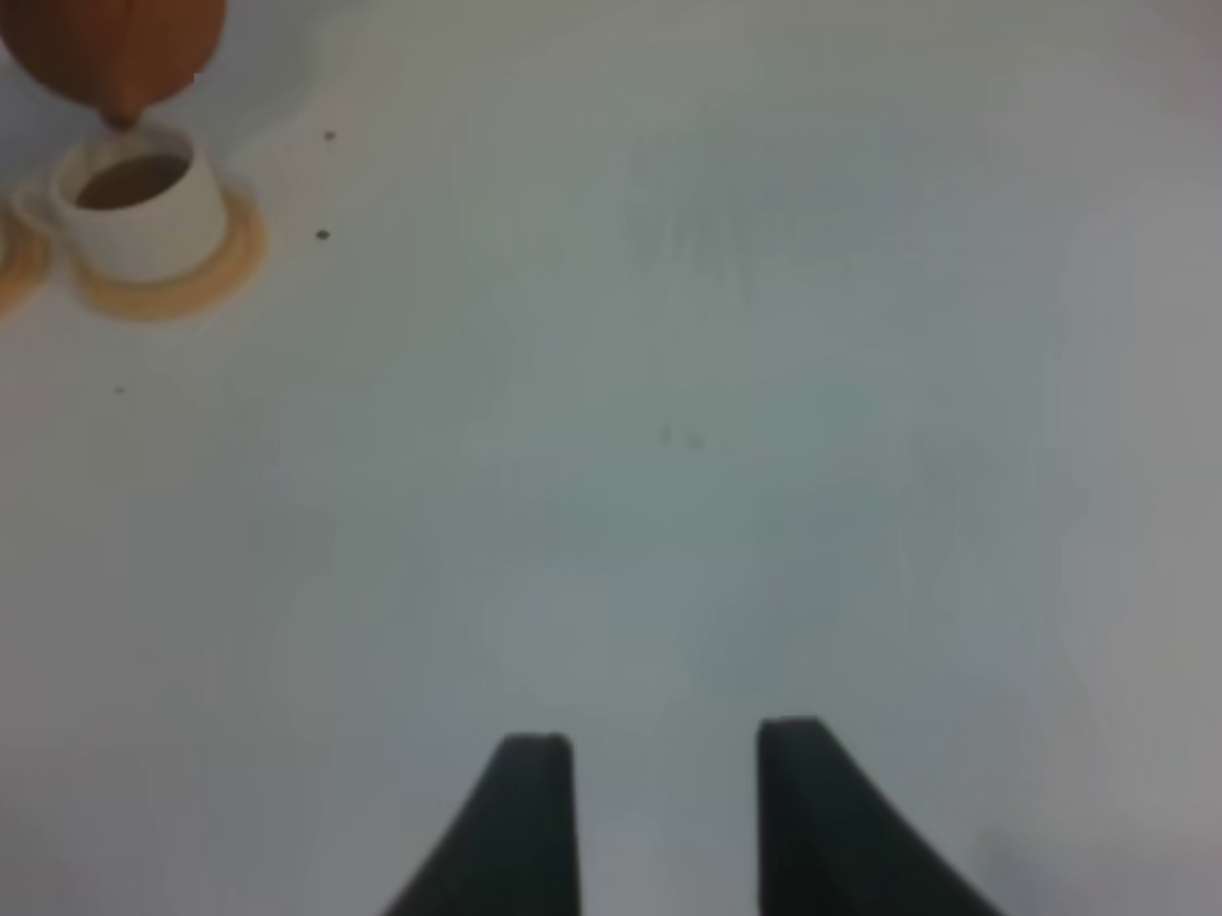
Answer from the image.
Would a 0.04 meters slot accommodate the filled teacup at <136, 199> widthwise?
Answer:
no
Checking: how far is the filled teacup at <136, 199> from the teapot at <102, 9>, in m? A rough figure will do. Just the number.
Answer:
0.07
